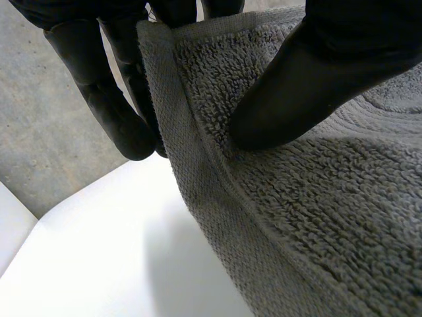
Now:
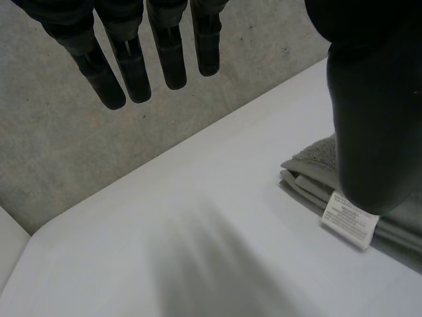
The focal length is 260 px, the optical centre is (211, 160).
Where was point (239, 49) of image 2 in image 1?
out of view
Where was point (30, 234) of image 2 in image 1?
[38, 218]
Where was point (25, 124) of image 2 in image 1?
[28, 75]
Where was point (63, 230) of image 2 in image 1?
[76, 211]
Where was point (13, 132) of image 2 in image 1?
[13, 85]
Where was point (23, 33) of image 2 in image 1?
out of view
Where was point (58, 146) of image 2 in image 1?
[70, 106]
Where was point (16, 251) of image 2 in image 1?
[16, 238]
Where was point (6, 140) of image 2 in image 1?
[5, 95]
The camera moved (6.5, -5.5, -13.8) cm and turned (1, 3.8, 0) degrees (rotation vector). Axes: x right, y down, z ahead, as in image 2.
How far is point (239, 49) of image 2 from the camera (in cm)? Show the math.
Match in image 1: out of view, so can't triangulate
Estimated depth ≈ 65.6 cm
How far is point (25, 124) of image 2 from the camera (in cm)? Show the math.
Match in image 1: (28, 75)
Lens distortion: small
Without the rotation = (28, 75) rotated by (-1, -3.8, 0) degrees = (2, 76)
Parallax in y = 76 - 124 = -48 px
Pixels from centre = 76 - 160 = -84 px
Depth = (focal length × move down - pixels from centre × move ahead) / parallax = (260 × (-5.5) - (-84) × (-13.8)) / (-48) = (-1430 - 1159.2) / (-48) = -2589.2 / (-48) = 53.9 cm
